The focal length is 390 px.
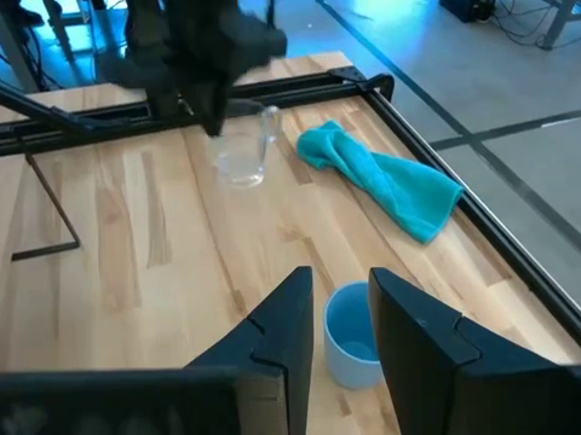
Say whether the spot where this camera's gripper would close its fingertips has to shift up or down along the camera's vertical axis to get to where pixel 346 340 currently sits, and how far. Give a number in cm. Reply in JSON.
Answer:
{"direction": "down", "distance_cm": 11.3}

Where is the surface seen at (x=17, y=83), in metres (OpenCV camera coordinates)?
(-1.140, -0.560, 1.700)

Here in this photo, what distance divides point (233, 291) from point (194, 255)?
0.076 metres

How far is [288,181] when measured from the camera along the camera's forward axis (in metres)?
0.602

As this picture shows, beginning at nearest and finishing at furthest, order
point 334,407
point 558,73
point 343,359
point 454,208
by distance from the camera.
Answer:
point 343,359
point 334,407
point 454,208
point 558,73

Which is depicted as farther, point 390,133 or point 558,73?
point 558,73

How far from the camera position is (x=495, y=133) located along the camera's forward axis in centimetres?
208.1

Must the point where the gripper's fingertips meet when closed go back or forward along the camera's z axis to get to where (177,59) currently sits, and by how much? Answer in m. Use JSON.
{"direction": "forward", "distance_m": 0.264}

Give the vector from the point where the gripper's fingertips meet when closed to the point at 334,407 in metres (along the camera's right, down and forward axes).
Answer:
(0.027, 0.171, 0.279)

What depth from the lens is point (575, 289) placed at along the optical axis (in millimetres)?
1444

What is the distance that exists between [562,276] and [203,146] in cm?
151.2

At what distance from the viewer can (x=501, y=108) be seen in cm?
224.9

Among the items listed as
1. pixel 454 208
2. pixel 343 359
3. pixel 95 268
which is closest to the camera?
pixel 343 359

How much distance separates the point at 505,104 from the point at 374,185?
84.57 inches

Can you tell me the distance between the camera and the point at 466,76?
247.6 cm

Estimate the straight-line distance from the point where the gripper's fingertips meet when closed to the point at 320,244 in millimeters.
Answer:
416

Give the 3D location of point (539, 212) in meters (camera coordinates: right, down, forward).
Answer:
(1.125, -0.024, 1.706)

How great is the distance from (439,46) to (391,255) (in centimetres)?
275.6

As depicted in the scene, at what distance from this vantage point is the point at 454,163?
1.914 m

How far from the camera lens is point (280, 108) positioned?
0.731 metres

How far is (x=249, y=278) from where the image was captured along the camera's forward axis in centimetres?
48.7

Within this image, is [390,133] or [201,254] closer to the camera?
[201,254]

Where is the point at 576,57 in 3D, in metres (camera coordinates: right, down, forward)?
(2.059, -1.153, 2.684)

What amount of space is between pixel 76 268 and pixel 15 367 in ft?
0.405

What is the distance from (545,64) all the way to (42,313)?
10.444 feet

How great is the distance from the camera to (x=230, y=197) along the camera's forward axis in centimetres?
57.9

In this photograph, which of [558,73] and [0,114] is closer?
[0,114]
